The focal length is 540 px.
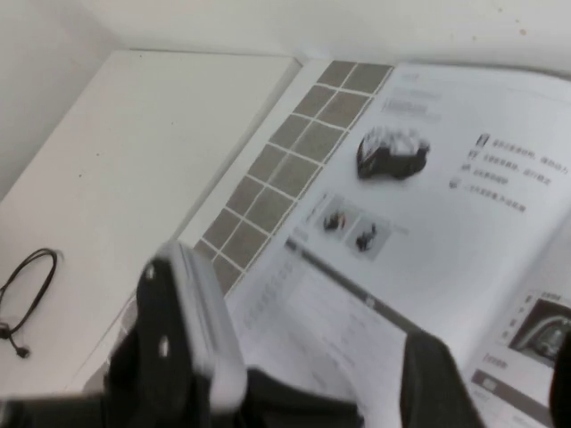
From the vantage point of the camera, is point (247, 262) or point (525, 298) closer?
point (525, 298)

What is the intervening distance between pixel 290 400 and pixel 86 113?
0.833m

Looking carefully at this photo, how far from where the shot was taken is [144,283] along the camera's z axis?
25.3 cm

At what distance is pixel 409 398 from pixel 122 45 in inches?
42.33

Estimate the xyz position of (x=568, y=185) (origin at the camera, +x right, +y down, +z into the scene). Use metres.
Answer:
(0.167, -0.024, 0.321)

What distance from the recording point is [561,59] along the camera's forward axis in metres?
0.344

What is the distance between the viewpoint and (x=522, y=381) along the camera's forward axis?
267mm

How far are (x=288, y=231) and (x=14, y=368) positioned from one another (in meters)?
0.413

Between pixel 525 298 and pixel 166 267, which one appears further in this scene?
pixel 525 298

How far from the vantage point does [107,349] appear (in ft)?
1.808

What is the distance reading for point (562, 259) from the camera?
293 mm

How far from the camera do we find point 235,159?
1.958 ft

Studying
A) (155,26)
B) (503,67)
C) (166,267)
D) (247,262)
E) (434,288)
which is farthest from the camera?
(155,26)

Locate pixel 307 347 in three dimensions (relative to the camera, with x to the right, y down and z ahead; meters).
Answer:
(0.017, 0.087, 0.387)

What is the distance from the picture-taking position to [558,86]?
13.64 inches

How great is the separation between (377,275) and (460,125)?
12.7 cm

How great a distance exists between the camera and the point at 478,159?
369 millimetres

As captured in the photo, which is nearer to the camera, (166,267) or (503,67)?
(166,267)

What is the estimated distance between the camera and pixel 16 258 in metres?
0.831

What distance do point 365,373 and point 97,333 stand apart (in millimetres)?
351

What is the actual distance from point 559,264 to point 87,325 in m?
0.486

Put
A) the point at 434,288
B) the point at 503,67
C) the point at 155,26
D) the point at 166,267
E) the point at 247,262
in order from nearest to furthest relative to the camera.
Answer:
the point at 166,267, the point at 434,288, the point at 503,67, the point at 247,262, the point at 155,26

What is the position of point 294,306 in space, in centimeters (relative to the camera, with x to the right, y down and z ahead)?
(0.9, 6.2, 41.5)
